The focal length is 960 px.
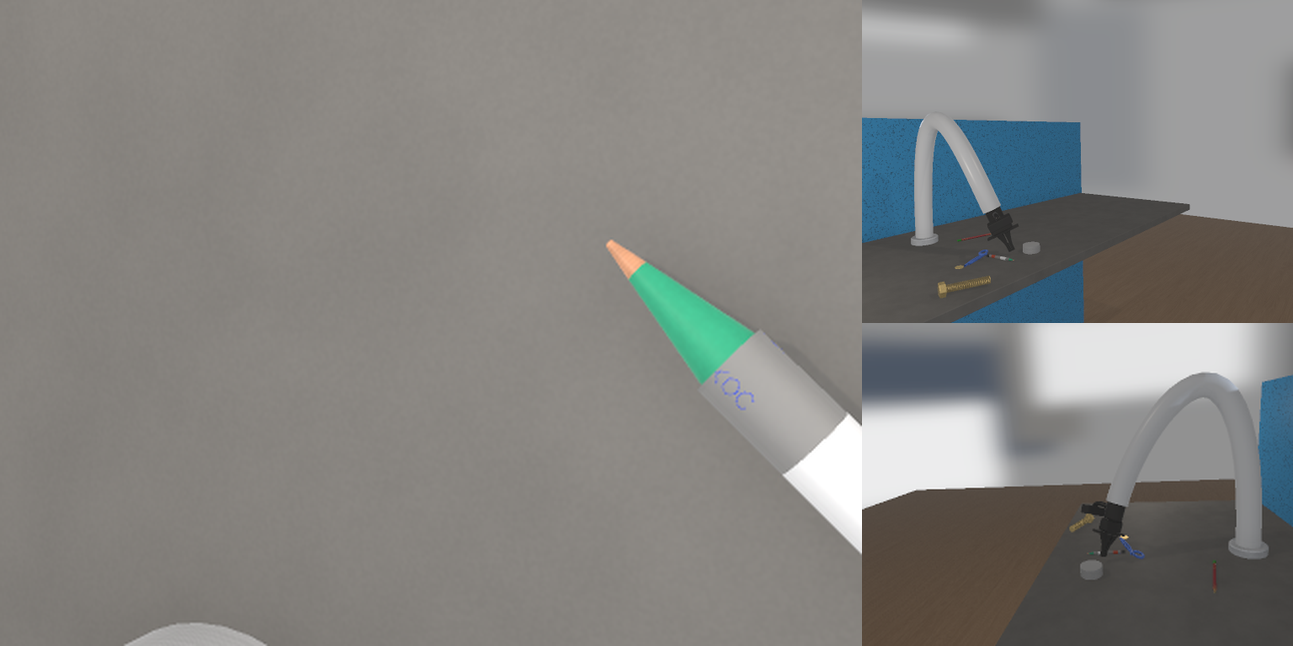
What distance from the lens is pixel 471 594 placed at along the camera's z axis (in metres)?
0.122

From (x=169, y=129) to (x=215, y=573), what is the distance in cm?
6.4

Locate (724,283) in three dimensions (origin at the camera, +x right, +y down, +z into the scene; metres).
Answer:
(0.032, -0.004, 0.103)

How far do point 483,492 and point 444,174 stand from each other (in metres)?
0.040

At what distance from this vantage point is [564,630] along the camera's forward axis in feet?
0.380

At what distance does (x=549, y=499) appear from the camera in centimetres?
11.5

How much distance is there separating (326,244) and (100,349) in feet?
0.143

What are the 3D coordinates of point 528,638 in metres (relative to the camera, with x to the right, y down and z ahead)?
(0.012, 0.040, 0.118)

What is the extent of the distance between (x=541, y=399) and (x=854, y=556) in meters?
0.039

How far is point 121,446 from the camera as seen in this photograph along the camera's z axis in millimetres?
147

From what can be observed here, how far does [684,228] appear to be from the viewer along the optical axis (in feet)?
0.344

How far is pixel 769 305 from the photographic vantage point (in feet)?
0.332

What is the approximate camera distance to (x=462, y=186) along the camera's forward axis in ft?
0.385

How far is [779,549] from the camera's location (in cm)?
10.3

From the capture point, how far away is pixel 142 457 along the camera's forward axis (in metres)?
0.146

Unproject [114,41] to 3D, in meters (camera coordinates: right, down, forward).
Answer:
(-0.045, -0.040, 0.141)
